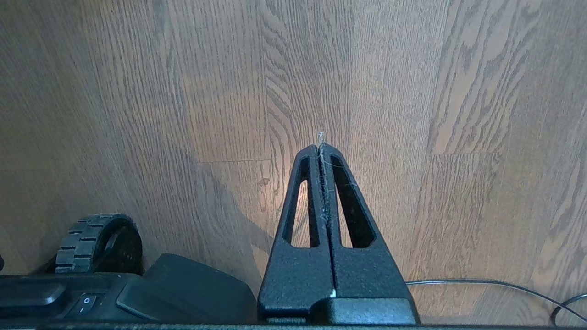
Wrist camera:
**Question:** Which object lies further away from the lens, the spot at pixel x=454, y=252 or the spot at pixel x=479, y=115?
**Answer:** the spot at pixel x=454, y=252

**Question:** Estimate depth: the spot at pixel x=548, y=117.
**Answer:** 17.6in

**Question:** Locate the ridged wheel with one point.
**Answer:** x=92, y=239

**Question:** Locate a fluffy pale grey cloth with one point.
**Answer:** I can't see the fluffy pale grey cloth here.

